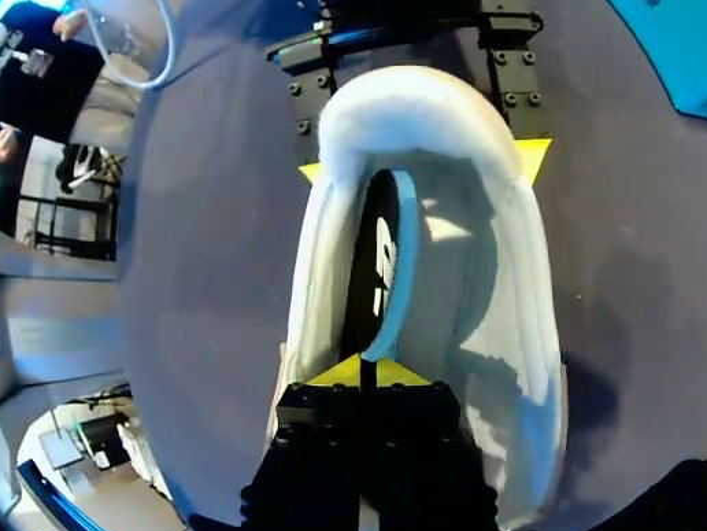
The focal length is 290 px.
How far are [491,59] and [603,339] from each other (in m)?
0.170

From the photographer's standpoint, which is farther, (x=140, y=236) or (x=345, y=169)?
(x=140, y=236)

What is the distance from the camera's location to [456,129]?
5.9 centimetres

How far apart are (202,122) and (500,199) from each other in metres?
0.292

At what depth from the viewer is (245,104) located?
0.222m

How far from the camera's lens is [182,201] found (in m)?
0.245

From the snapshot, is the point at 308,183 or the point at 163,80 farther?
the point at 163,80

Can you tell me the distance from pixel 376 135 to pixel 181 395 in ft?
1.027

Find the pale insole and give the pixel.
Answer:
(385, 257)

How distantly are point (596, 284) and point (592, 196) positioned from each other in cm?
5.4

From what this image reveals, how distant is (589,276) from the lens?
0.423 feet

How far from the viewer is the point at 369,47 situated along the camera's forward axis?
11.7 cm

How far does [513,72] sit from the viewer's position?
0.090 m

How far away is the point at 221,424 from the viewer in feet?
0.735

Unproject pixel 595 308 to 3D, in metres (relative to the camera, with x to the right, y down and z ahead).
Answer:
(0.144, 0.028, 0.127)

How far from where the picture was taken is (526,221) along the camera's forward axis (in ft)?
0.240

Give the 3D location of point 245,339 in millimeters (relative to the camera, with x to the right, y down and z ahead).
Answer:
(-85, 58, 211)

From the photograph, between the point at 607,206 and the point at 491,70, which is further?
the point at 607,206
